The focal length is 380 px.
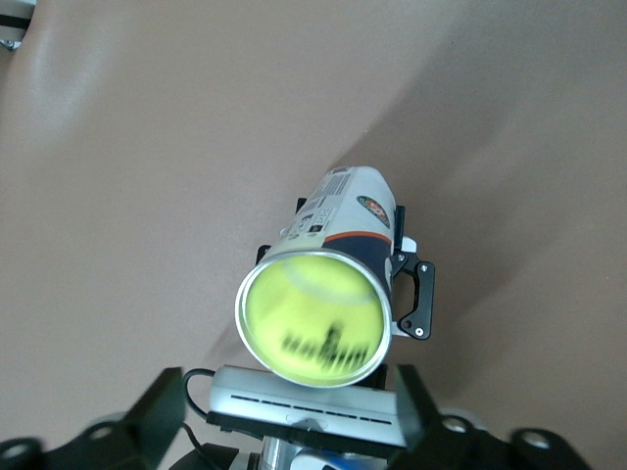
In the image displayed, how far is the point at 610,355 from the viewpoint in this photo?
0.38m

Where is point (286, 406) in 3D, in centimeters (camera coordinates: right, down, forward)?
(-1.7, 10.1, 22.3)

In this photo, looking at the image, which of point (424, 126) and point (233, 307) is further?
point (233, 307)

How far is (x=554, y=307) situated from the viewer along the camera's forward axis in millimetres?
368

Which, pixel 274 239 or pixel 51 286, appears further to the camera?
pixel 51 286

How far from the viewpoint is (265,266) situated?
175 mm

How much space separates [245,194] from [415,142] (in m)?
0.17

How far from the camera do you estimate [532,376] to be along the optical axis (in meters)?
0.40

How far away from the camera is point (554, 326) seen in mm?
375

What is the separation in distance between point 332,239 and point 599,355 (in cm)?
36.3

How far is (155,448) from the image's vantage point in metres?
0.12

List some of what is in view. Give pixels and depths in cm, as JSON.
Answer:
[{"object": "fuzzy yellow-green ball", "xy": [313, 317], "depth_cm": 19.0}]

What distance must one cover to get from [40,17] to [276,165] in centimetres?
26.2

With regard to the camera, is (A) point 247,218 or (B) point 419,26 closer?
(B) point 419,26

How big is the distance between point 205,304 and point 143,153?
7.09 inches

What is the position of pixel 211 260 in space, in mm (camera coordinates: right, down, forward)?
(-116, 27, 419)

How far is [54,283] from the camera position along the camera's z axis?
1.563 ft

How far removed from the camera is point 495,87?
30.9 cm
